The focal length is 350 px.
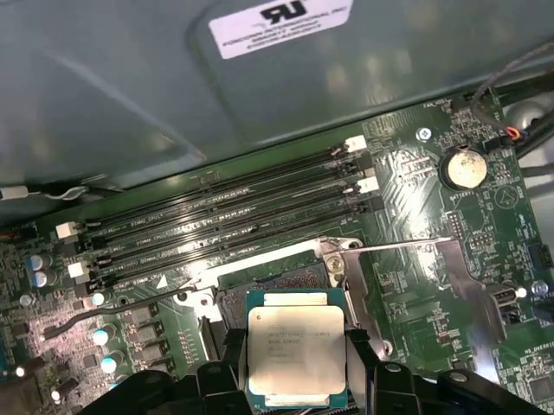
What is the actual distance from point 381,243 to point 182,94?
0.420ft

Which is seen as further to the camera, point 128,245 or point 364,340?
point 128,245

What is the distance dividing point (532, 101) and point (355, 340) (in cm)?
17.0

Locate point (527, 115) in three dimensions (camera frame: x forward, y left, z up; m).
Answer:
(0.193, -0.143, 0.055)

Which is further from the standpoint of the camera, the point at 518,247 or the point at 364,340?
the point at 518,247

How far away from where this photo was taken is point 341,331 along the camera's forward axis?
5.92 inches

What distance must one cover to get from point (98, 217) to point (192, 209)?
5.0 cm

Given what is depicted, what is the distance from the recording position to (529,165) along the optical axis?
0.634 feet

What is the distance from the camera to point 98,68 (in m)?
0.07

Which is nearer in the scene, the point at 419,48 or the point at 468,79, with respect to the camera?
the point at 419,48

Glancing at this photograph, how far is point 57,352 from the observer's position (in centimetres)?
18.3

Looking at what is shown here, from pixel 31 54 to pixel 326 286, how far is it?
0.494 ft

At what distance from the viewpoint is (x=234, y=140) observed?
6.11 inches

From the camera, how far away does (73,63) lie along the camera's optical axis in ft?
0.22

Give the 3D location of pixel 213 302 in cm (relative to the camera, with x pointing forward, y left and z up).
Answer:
(17.5, 3.1, -4.6)

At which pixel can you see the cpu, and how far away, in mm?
(297, 350), 149 mm

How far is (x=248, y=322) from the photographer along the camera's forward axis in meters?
0.15

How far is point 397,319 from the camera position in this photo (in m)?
0.18
